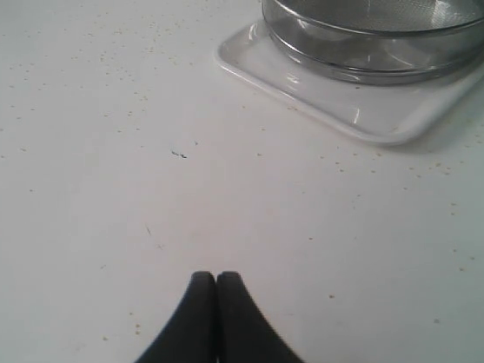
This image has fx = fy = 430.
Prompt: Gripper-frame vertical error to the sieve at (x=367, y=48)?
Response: Up by 5.8 cm.

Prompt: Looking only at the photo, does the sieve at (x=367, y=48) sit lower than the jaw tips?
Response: No.

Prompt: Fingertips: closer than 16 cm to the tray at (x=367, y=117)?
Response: No.

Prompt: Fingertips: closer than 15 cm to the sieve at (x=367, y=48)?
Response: No.

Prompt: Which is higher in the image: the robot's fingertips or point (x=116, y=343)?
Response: The robot's fingertips.

